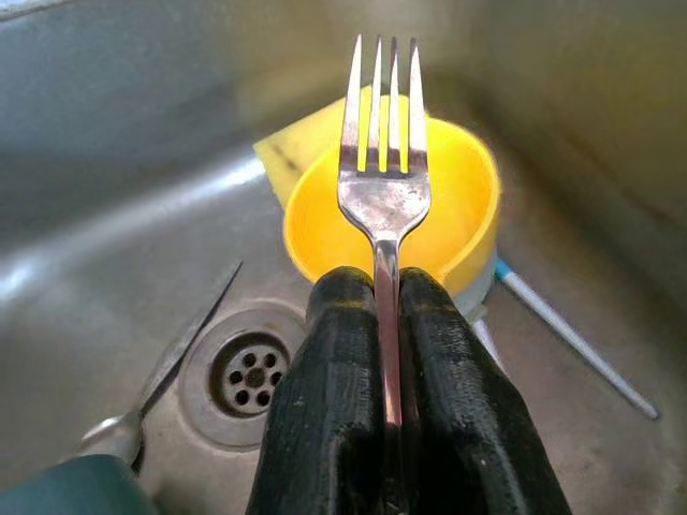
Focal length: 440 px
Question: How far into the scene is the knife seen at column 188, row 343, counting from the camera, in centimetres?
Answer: 27.0 centimetres

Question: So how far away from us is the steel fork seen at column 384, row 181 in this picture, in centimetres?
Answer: 11.5 centimetres

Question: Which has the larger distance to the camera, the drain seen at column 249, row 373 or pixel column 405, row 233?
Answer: the drain seen at column 249, row 373

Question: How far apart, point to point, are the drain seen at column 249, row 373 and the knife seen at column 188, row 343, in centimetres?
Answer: 4.5 centimetres

